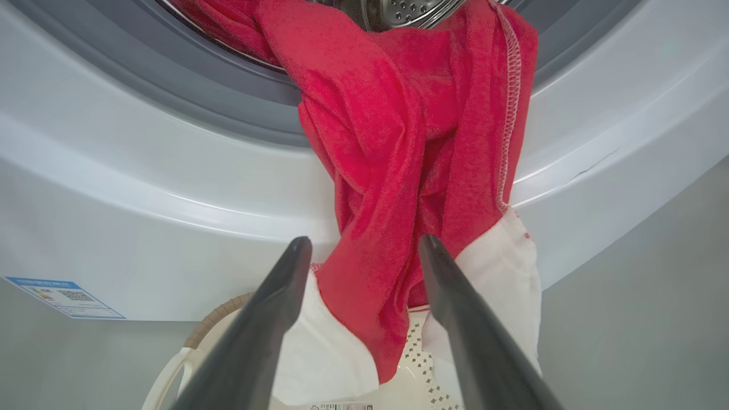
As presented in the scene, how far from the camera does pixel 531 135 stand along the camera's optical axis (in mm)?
166

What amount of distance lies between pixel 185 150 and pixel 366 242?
12.0 centimetres

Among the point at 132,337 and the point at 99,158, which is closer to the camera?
the point at 99,158

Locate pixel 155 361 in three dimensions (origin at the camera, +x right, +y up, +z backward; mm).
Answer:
(-259, -204, -339)

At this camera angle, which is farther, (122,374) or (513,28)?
(122,374)

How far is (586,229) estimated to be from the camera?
22.1cm

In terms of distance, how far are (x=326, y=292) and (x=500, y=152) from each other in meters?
0.12

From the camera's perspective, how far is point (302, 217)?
0.716 feet

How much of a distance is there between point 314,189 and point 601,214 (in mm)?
214

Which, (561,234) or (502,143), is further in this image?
(561,234)

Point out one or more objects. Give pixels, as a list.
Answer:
- steel drum (398, 11)

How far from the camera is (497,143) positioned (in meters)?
0.13

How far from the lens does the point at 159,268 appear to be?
24.7cm

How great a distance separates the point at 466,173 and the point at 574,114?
7.8 centimetres

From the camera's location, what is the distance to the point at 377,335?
0.588ft

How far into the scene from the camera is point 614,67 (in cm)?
13.3

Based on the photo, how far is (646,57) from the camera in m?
0.13

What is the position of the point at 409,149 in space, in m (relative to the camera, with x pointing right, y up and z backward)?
(0.023, 0.024, -0.136)
